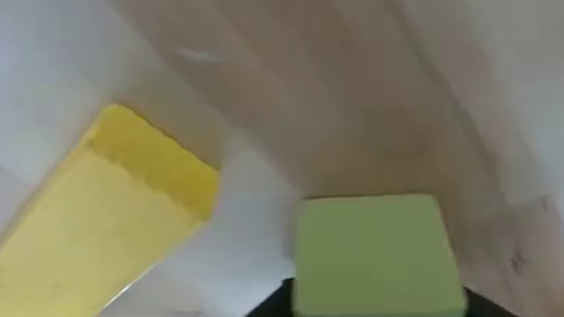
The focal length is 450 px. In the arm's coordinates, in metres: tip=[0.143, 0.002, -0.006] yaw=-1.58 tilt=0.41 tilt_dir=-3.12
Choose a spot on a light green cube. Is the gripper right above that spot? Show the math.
Light green cube: pixel (380, 306)
Where the gripper would land: (365, 300)
Offset right in the picture ≈ 0.000 m
Offset up in the picture ≈ 0.024 m
Picture right, in the arm's axes = (cos(yaw), sin(yaw)) = (cos(-1.58), sin(-1.58)) = (-0.009, -1.000)
Picture up, in the arm's axes = (-sin(yaw), cos(yaw)) = (1.000, -0.009)
Move = offset right · picture right + offset up · picture up = 0.000 · (-0.009, -1.000) + 0.024 · (1.000, -0.009) = (0.024, 0.000) m
Goal = tip + move = (0.143, 0.002) + (0.024, 0.000) = (0.167, 0.002) m
Distance to move = √(0.024² + 0.000²) = 0.024 m
Lined up (within 0.02 m)? 0.024 ≥ 0.02, so no
